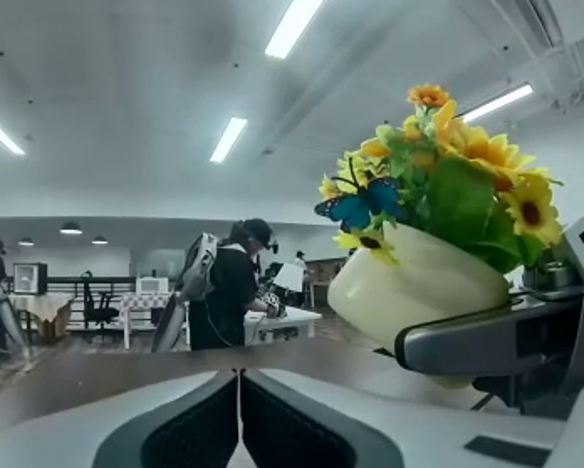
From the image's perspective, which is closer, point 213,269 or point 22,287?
point 213,269

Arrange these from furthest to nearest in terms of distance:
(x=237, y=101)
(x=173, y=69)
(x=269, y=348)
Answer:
(x=237, y=101) → (x=173, y=69) → (x=269, y=348)

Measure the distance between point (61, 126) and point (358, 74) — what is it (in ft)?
14.34

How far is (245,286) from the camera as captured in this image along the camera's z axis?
4.748 ft

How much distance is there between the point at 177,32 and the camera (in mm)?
2068

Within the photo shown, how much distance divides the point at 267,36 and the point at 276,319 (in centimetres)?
277.9

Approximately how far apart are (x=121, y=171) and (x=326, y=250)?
480.9cm

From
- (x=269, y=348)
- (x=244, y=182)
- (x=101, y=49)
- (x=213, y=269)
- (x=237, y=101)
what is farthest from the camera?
(x=244, y=182)

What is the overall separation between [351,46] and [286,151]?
7.585 feet

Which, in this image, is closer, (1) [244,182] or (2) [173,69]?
(2) [173,69]

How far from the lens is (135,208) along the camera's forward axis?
12.417 ft

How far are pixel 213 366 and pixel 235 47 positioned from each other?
3.04 metres

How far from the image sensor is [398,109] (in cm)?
367.4

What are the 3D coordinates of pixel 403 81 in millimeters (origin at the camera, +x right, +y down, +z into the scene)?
(1528, -1984, 3092)

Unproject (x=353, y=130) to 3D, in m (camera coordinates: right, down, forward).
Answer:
(1.048, -1.713, 4.153)

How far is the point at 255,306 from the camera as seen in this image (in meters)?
1.53

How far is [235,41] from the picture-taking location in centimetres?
234.2

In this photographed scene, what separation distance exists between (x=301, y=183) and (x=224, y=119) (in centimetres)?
233.0

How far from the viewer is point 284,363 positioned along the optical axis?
0.86 m

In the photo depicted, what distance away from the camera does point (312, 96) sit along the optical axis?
131.22 inches

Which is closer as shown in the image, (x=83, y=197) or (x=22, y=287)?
(x=22, y=287)

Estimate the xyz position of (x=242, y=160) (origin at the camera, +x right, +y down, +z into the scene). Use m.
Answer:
(-0.903, -1.418, 4.675)

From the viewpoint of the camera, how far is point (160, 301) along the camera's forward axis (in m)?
3.06
